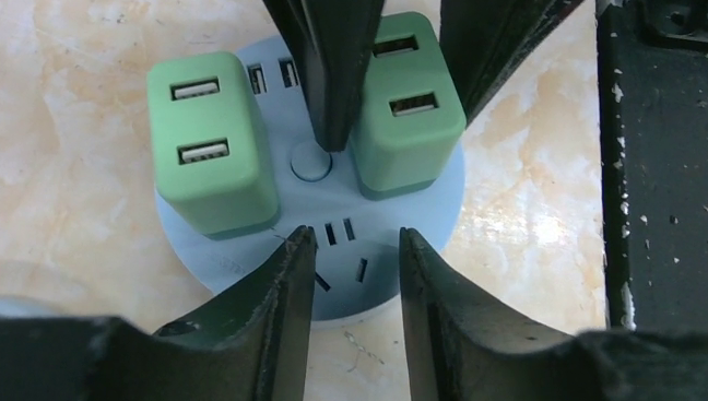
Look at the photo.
i need the depth for pixel (x=685, y=197) roughly 19.3 centimeters
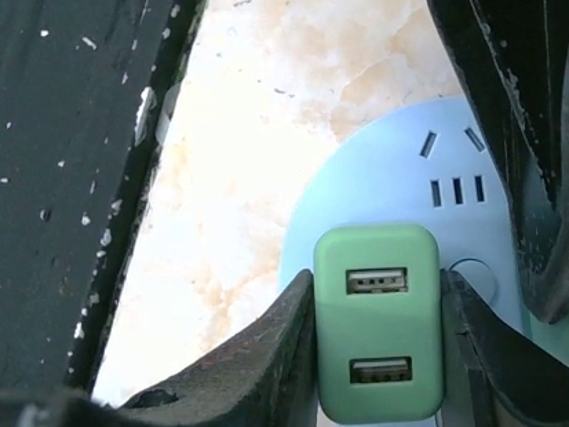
i need the depth for pixel (x=4, y=46) roughly 20.5 centimeters
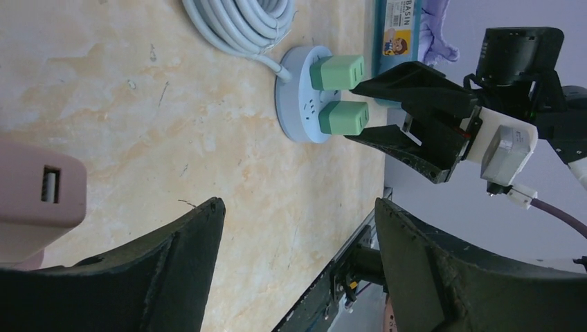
i need the depth for pixel (x=163, y=60) roughly 19.7 centimeters
